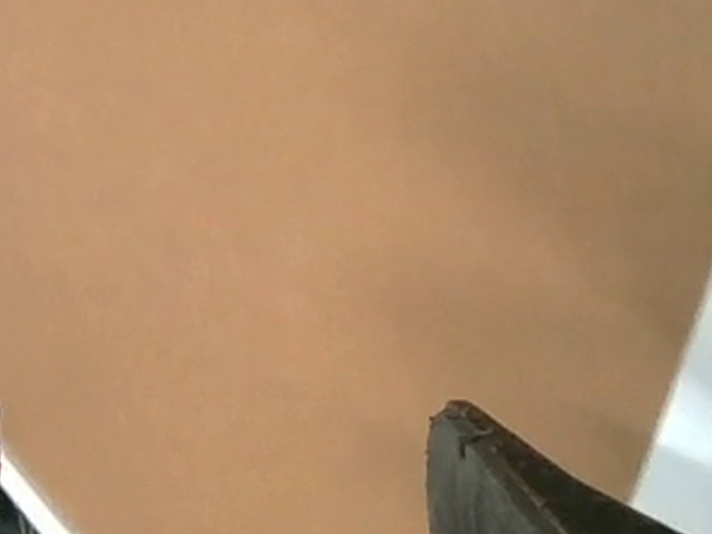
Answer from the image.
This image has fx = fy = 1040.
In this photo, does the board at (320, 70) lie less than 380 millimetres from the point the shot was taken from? Yes
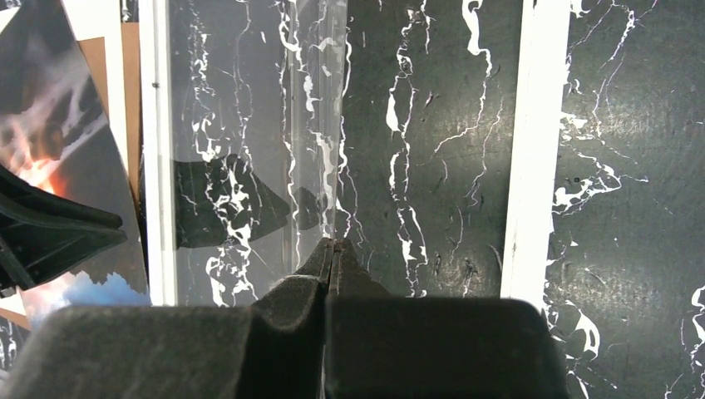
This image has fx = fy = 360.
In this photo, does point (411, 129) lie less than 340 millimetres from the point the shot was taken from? Yes
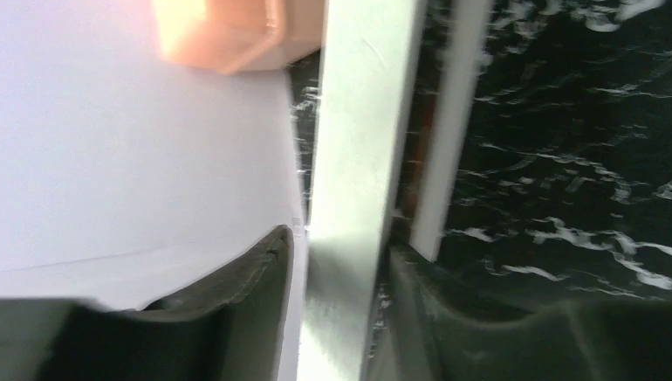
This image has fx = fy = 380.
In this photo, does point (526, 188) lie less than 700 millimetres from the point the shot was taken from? Yes
